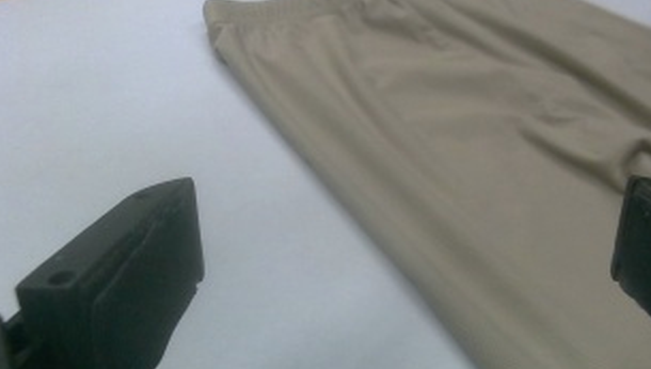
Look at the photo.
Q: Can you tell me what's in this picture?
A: A tan garment, slightly wrinkled, lies on a plain pale surface, with two dark gripper fingers at the left and right edges.
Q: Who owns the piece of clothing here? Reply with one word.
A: Unknown
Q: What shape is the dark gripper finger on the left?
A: Blocky, with a slanted wedge-like end
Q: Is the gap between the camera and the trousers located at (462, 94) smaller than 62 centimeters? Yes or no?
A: yes
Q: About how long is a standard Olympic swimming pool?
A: An Olympic swimming pool is 50 metres long.
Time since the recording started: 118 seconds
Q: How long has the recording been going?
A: 118 seconds
